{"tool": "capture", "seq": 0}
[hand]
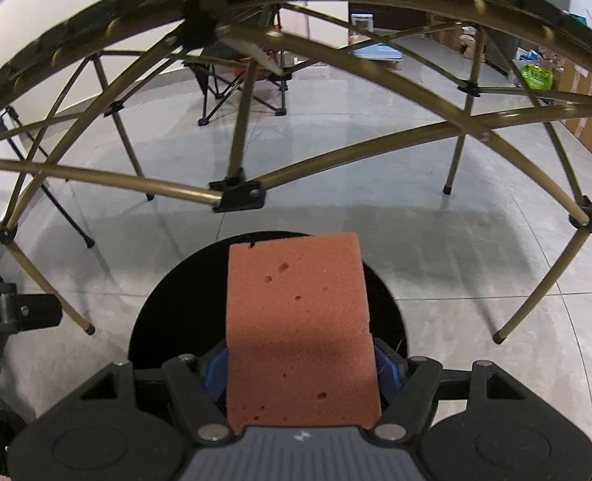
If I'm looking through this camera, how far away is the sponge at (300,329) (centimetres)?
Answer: 12.2
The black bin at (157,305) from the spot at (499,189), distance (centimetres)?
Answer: 89.4
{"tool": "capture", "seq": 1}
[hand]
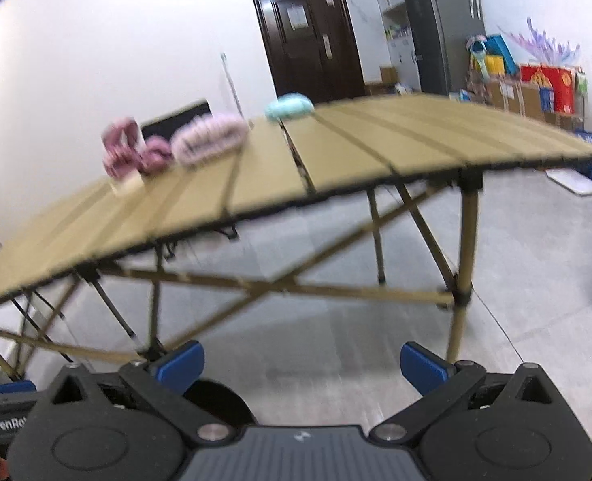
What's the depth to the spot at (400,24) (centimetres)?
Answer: 298.1
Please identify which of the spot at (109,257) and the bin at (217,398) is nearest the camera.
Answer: spot at (109,257)
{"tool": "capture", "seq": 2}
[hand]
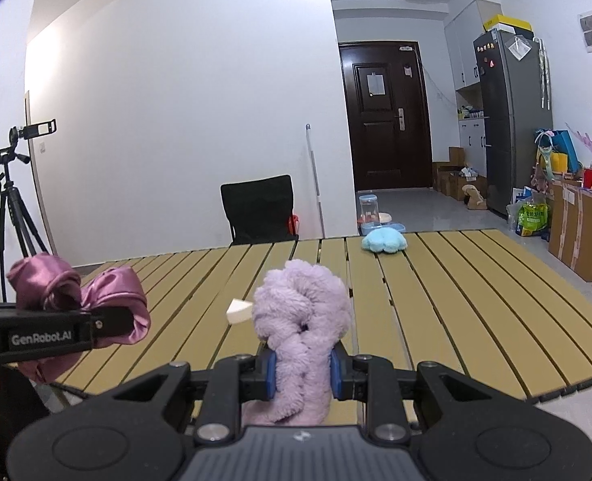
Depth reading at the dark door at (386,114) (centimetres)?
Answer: 370.7
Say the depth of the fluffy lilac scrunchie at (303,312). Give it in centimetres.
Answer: 12.3
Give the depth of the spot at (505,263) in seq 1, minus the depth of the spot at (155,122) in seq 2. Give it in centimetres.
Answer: -112.0
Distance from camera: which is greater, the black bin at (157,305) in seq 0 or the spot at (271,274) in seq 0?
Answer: black bin at (157,305) in seq 0
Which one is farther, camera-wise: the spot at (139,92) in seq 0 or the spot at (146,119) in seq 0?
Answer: spot at (139,92) in seq 0
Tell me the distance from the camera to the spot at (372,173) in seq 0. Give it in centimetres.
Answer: 78.8
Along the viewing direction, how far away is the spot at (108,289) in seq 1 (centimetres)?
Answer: 117.9
